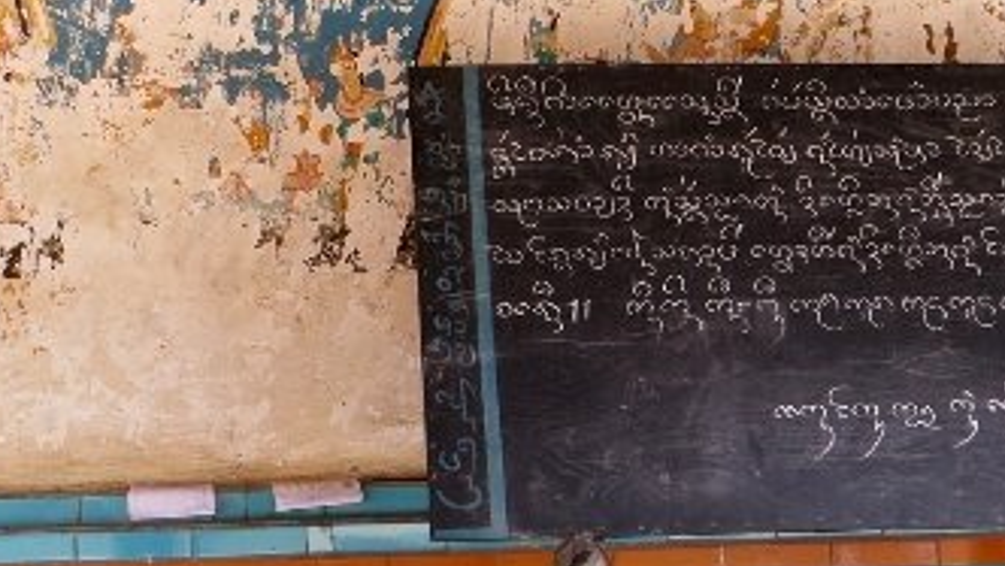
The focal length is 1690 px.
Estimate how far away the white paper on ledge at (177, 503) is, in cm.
441.8
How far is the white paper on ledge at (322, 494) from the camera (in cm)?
443.0
